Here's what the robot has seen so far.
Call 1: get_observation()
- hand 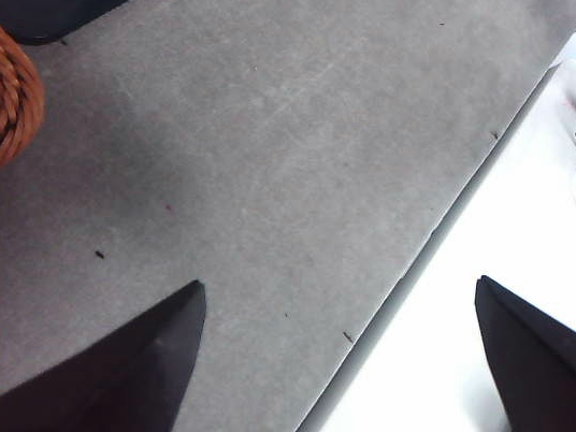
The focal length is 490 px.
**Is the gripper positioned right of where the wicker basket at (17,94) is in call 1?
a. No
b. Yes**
b.

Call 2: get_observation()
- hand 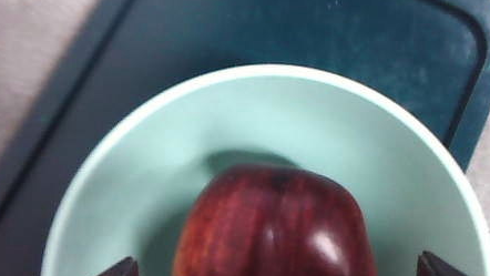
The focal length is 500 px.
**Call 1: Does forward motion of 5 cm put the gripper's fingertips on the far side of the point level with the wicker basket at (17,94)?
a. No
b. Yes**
a.

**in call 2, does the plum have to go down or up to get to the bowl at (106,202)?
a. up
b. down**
a.

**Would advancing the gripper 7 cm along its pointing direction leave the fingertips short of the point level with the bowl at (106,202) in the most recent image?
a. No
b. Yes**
a.

